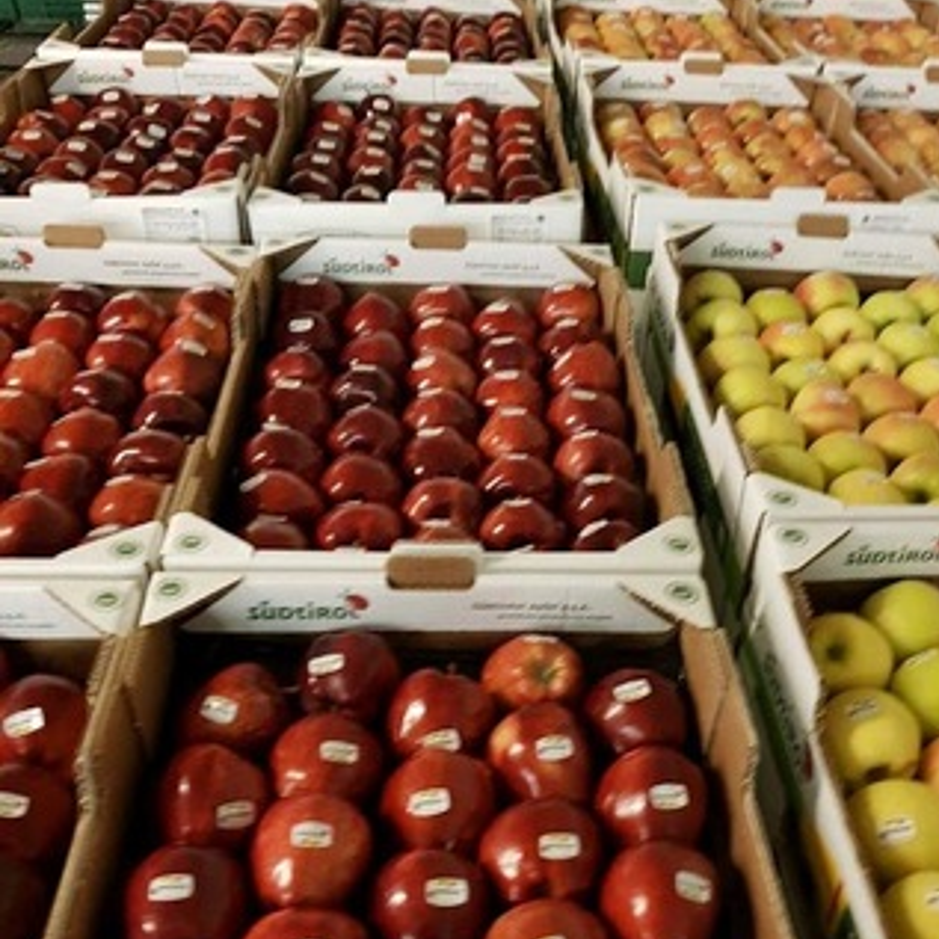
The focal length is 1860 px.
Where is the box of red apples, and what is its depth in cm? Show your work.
Location: (442, 451)
Opposite edges: (188, 499), (662, 439)
Size in pixels = √((662 − 188)² + (499 − 439)²) = 478 px
Physical size ≈ 36.3 cm
Distance = focal length × physical size ÷ size in pixels = 1860 × 36.3 ÷ 478 = 141.3 cm
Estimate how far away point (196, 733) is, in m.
1.186
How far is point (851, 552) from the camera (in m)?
1.292
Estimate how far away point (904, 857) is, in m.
1.145
